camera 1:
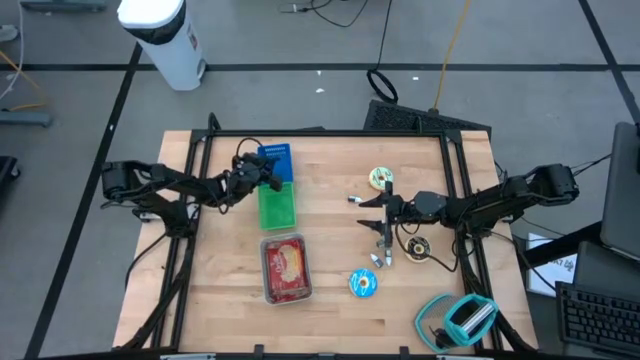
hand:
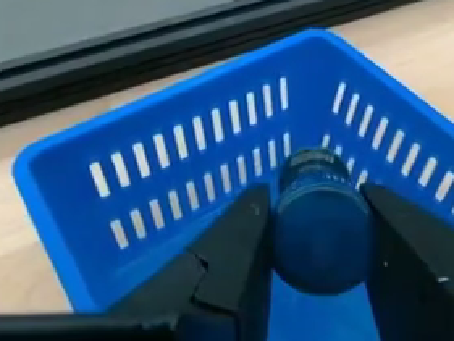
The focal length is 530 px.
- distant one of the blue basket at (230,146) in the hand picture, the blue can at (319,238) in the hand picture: the blue basket
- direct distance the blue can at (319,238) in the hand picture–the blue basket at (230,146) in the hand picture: 0.102 m
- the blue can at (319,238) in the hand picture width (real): 0.017 m
